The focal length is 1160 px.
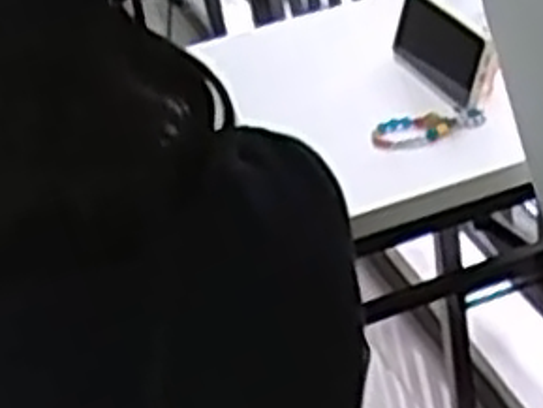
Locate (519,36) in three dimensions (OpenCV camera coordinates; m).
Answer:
(0.186, -0.126, 0.858)

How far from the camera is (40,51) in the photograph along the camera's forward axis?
0.59 m

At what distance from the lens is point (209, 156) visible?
654mm

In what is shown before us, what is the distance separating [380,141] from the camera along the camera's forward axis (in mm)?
1121

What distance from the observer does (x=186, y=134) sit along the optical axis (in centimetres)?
64.4

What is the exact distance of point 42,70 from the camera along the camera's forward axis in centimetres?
58.9

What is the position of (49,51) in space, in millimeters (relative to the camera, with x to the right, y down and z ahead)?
(-109, -75, 592)

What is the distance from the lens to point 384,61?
3.988 feet

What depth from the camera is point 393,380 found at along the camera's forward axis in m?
2.25

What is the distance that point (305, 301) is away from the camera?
0.69 meters

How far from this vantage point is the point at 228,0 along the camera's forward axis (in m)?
2.73
